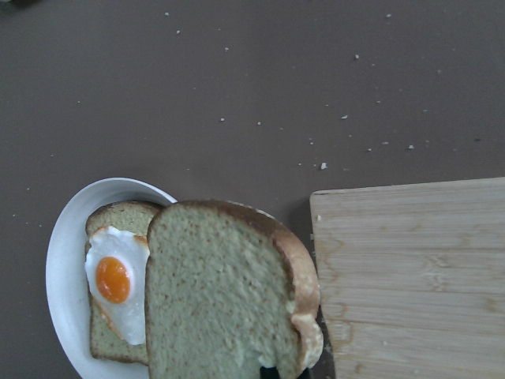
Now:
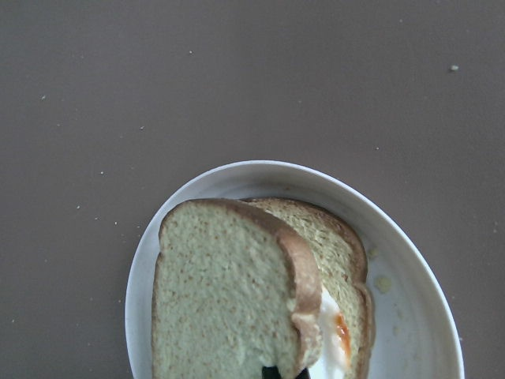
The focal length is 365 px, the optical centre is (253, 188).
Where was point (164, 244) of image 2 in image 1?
moved
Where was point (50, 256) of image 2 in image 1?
out of view
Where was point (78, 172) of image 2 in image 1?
[11, 188]
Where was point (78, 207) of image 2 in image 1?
[13, 215]
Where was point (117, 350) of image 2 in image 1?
[47, 317]
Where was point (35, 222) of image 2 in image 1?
out of view
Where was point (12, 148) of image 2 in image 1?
out of view
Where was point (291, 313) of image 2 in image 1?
moved
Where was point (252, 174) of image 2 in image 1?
[114, 189]
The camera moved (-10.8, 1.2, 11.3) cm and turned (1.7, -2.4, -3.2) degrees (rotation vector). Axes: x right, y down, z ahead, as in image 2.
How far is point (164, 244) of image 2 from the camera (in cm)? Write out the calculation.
In image 1: it moved, so can't triangulate
Depth by eye ≈ 19.5 cm
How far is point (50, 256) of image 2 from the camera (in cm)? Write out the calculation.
In image 1: out of view, so can't triangulate
Depth by eye ≈ 33.6 cm
